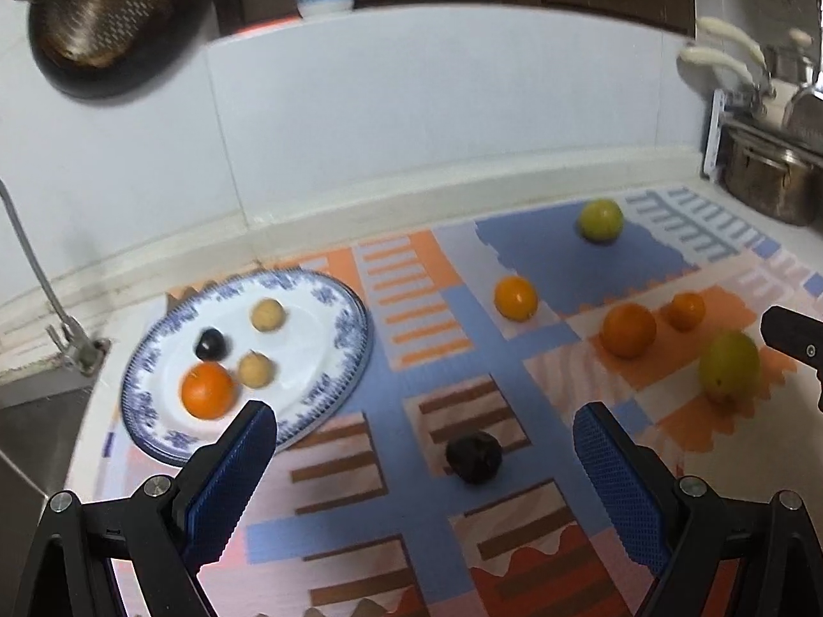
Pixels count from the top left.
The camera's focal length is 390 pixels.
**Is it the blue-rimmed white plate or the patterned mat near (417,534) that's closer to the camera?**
the patterned mat

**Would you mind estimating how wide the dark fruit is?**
2.9 centimeters

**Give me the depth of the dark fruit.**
18.4 centimeters

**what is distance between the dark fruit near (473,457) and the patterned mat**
4.9 centimeters

